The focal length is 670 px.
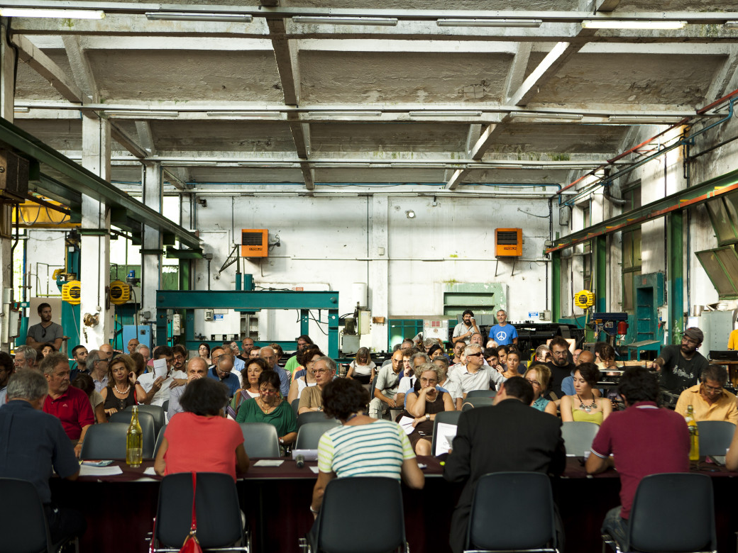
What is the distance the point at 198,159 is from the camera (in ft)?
44.1

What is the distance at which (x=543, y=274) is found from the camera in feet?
56.8

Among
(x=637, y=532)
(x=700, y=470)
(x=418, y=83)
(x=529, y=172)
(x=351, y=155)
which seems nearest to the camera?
(x=637, y=532)

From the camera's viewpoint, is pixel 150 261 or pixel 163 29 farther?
pixel 150 261

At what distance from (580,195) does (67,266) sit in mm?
11226

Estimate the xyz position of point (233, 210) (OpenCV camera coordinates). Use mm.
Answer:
(-3457, -1671, 17124)

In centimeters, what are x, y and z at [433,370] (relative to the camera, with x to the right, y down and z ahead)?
(52, 76, 541)

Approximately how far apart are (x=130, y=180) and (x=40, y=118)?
5312 millimetres

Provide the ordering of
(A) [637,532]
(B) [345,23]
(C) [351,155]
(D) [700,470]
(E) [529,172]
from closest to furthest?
(A) [637,532]
(D) [700,470]
(B) [345,23]
(C) [351,155]
(E) [529,172]

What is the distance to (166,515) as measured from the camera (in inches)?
125

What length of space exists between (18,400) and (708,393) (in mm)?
4462

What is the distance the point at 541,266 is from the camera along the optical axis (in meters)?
17.3

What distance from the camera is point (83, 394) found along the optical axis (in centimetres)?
488

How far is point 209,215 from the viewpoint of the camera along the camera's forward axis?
1714 centimetres

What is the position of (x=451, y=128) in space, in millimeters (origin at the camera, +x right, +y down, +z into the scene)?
(1629, -2914, 13213)

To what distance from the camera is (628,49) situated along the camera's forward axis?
383 inches

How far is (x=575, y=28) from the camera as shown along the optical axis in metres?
7.31

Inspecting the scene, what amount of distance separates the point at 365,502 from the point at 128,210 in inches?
349

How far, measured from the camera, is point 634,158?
13315 mm

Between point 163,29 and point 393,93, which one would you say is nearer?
point 163,29

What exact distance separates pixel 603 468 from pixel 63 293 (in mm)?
9173

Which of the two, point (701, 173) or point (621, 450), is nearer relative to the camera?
point (621, 450)

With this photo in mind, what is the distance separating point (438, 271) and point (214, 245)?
574cm
